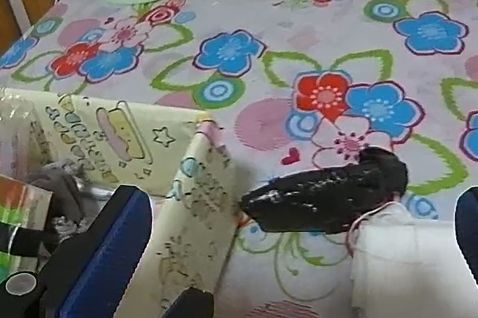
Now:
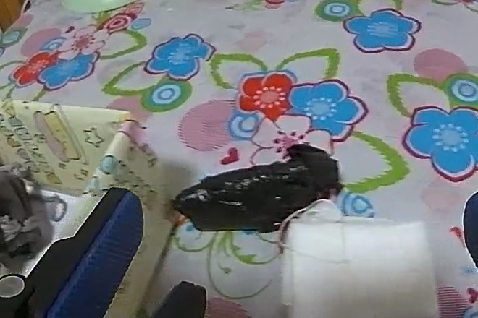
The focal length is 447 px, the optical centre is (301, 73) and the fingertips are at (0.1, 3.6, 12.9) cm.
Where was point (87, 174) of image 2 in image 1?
[154, 174]
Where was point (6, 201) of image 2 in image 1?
[61, 201]
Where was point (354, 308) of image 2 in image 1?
[423, 309]
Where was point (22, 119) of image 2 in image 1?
[81, 115]
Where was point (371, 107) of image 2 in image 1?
[428, 110]
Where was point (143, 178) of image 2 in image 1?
[218, 180]
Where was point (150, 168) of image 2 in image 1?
[224, 169]
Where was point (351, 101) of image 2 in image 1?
[408, 103]
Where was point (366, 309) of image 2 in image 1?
[434, 310]
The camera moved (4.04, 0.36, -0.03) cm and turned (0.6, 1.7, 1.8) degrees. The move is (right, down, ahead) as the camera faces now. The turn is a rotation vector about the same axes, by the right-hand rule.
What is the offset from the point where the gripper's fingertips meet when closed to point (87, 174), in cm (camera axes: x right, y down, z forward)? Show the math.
In image 1: (154, 174)
Lens distortion: too large to triangulate
Depth by eye ≈ 27.6 cm
Right of the camera ≈ -14.7 cm
Down from the camera ≈ 7.0 cm
Offset = (right, down, depth) − fingertips = (-14.7, 7.0, 27.6) − (0.1, 3.6, 12.9) = (-14.8, 3.4, 14.7) cm
Is that point where the fingertips would close? no
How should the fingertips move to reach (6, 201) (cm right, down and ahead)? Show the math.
In image 1: (61, 201)
Lens distortion: too large to triangulate
Depth by eye ≈ 24.5 cm
Right of the camera ≈ -20.0 cm
Down from the camera ≈ 8.7 cm
Offset = (right, down, depth) − fingertips = (-20.0, 8.7, 24.5) − (0.1, 3.6, 12.9) = (-20.1, 5.1, 11.6) cm
Is that point where the fingertips would close? no
